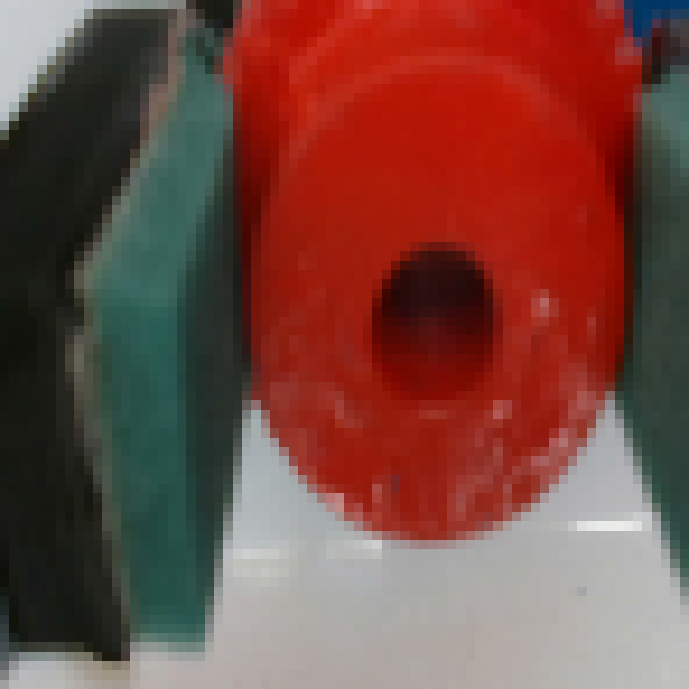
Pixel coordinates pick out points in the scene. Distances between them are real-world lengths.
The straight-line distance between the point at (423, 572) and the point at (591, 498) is 85 millimeters.
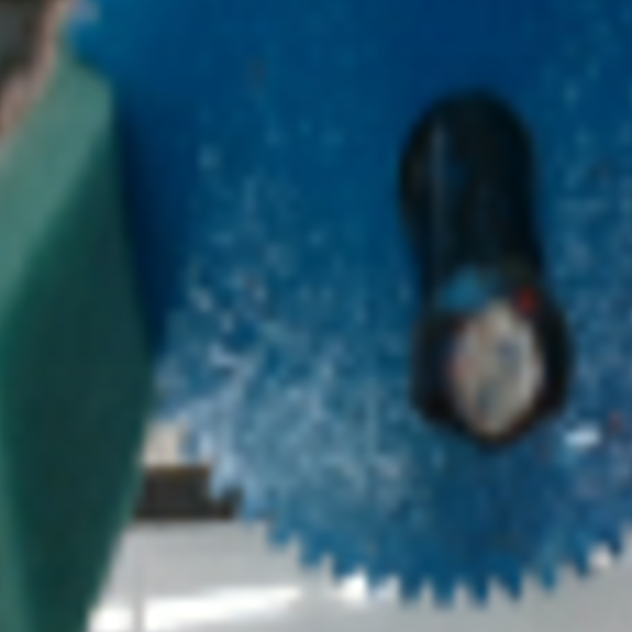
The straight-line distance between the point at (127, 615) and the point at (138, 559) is 23 millimeters.
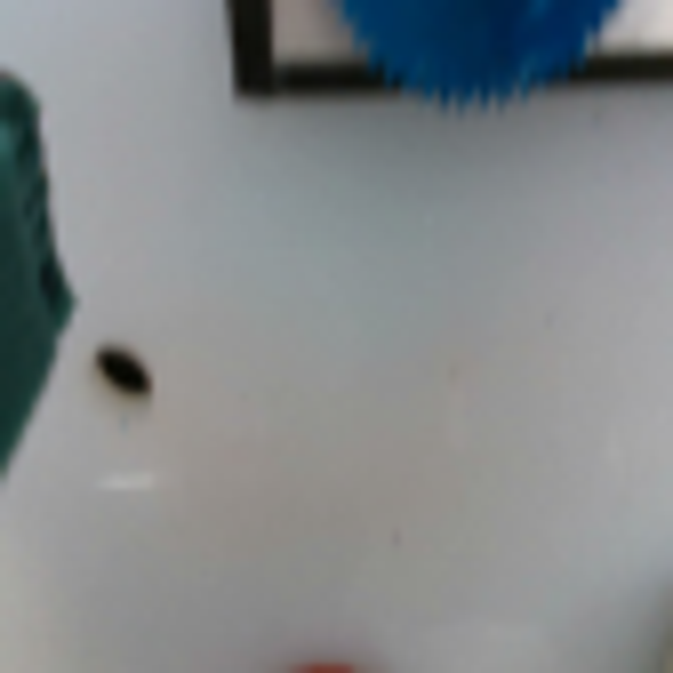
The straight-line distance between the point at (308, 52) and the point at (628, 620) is 346 millimeters.
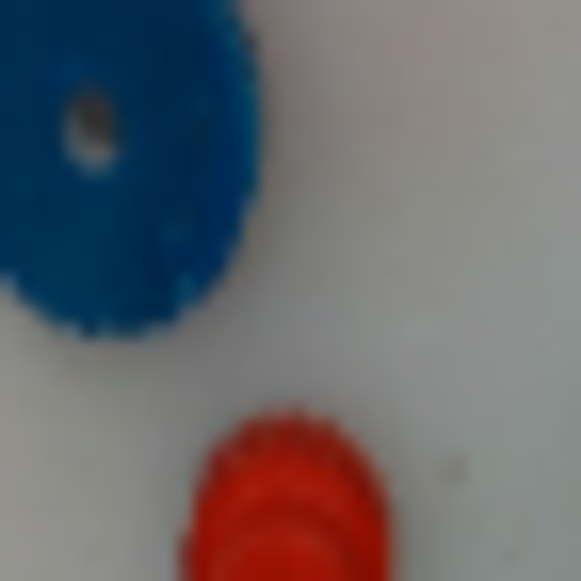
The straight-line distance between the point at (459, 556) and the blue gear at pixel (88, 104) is 134 millimeters.
